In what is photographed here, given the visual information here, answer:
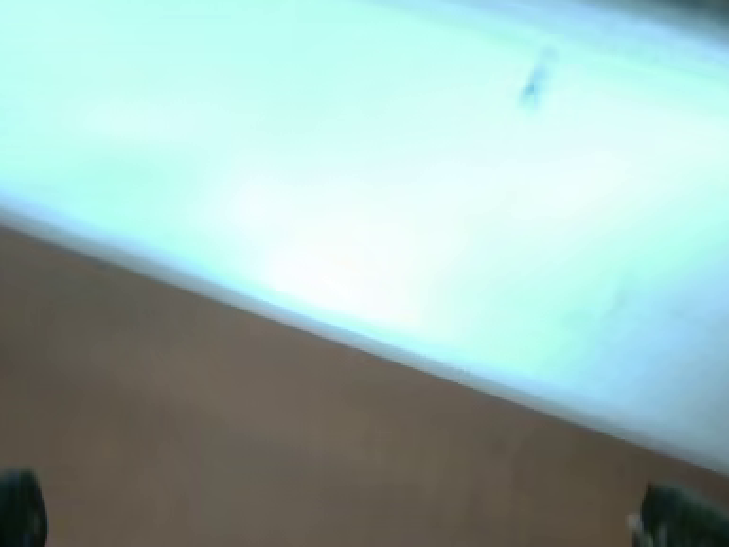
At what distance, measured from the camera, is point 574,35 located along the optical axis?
43.4 cm

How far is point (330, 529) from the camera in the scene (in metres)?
0.529

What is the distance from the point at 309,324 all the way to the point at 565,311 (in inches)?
10.58

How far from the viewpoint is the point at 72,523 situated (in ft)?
1.585

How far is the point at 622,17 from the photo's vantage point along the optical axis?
0.437m

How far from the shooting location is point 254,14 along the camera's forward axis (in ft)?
1.561

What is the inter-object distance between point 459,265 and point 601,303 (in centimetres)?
13.6

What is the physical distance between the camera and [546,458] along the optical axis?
630 millimetres

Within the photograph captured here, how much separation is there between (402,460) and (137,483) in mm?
243

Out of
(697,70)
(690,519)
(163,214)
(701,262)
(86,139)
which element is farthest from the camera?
(163,214)

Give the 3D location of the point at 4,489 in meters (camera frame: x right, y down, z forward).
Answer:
(-0.049, 0.029, 0.081)

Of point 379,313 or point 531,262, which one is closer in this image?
point 531,262

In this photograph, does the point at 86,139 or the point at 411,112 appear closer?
the point at 411,112

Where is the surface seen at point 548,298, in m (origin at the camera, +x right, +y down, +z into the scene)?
(0.175, 0.024, 0.591)

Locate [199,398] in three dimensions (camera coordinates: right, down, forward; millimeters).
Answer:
(-159, 121, 587)

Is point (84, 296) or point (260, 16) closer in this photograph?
point (260, 16)

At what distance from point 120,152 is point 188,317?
0.596 ft

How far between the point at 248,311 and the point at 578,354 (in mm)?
351

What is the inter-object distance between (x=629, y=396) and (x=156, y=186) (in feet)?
1.766

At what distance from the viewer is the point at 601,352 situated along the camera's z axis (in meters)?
0.621

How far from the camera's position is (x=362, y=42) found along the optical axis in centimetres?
47.0

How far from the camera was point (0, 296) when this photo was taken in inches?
24.24

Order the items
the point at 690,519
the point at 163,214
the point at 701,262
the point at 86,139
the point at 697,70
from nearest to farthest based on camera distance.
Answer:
the point at 690,519, the point at 697,70, the point at 701,262, the point at 86,139, the point at 163,214
